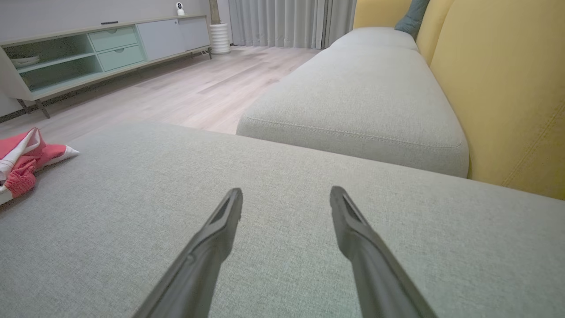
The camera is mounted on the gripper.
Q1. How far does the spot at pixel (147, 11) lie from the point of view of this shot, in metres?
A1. Looks like 2.301 m.

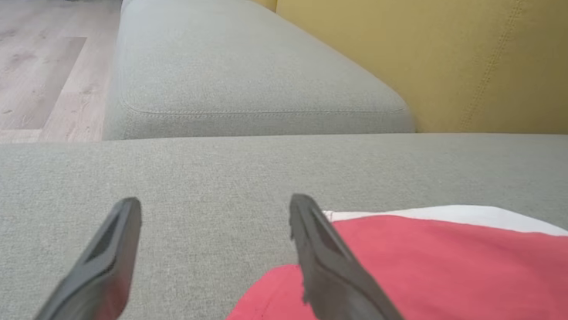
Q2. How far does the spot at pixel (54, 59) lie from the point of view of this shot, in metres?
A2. Looks like 1.707 m.

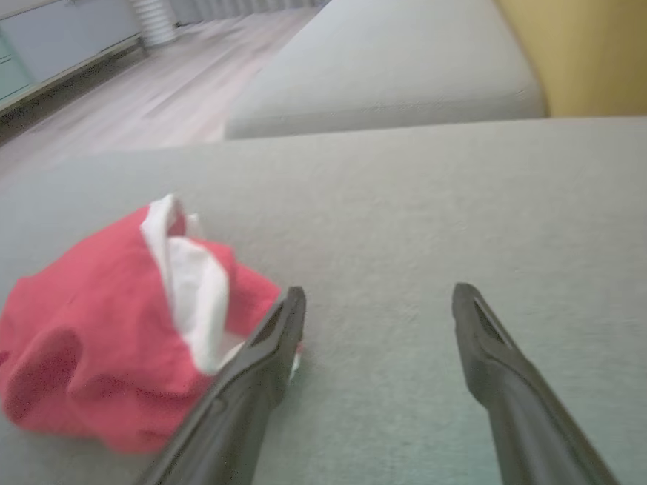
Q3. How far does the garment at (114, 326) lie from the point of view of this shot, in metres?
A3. Looks like 0.169 m.

